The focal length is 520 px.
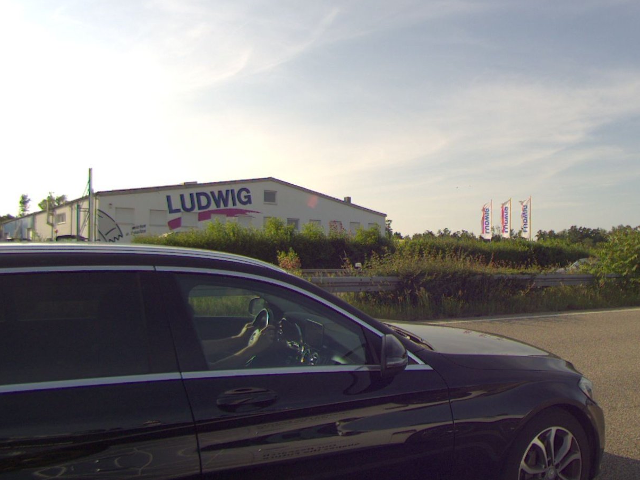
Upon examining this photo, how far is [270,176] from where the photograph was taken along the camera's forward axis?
52464mm

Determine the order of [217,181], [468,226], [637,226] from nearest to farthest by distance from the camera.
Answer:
[637,226] < [468,226] < [217,181]

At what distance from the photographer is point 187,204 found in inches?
1887

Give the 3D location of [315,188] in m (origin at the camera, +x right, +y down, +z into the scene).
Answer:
(-0.38, -5.16, 55.45)

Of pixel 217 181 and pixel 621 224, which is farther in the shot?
pixel 217 181

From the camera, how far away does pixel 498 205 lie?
169ft

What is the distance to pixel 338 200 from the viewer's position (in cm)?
5722

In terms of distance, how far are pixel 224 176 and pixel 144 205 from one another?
299 inches

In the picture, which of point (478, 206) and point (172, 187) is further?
point (478, 206)

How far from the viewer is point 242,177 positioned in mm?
50900

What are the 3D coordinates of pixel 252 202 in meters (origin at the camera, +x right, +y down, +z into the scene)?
(-6.31, -3.44, 51.50)

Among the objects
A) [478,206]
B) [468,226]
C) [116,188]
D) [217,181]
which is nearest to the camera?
[468,226]

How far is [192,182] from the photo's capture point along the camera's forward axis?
1899 inches

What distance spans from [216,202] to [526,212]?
29574 millimetres

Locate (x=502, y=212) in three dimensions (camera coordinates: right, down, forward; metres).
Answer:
(18.53, -2.75, 51.41)

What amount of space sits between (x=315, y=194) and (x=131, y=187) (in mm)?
17878

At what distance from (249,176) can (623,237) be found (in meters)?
40.4

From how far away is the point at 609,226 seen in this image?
597 inches

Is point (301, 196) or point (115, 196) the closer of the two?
point (115, 196)

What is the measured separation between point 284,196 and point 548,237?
26.1 m

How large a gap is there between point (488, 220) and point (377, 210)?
12971mm

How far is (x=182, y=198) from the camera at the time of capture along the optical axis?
4777 cm

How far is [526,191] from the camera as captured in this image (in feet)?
163
